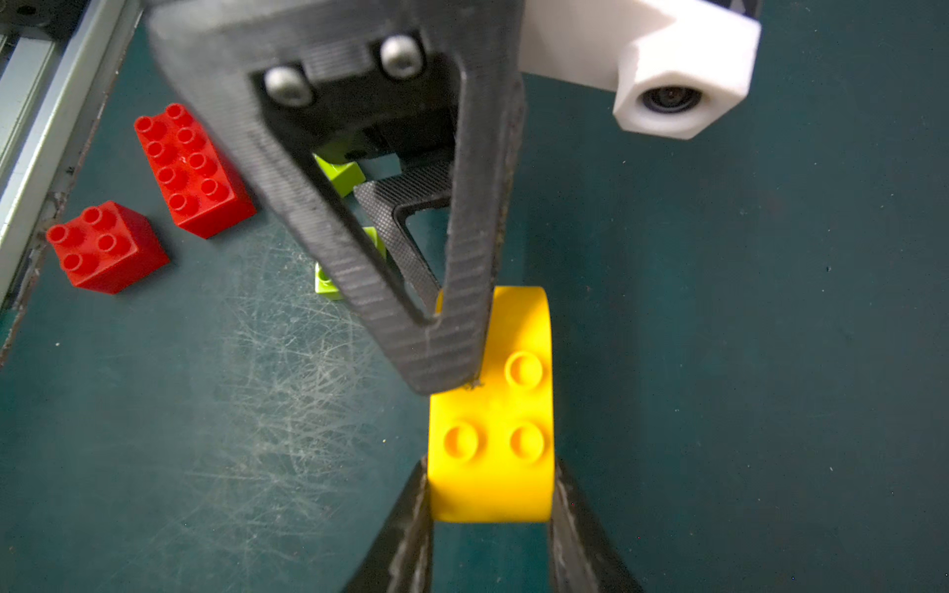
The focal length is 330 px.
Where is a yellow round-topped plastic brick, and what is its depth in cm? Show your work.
Position in the image: (489, 418)
Endpoints: (430, 405), (551, 404)
Span in pixels = √((551 − 430)² + (405 − 404)²) = 121 px
Actual span ≈ 3.1 cm
Depth = focal length × actual span / span in pixels = 330 × 3.1 / 121 = 8.5 cm
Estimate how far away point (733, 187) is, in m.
0.228
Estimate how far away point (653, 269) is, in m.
0.211
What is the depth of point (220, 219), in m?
0.190
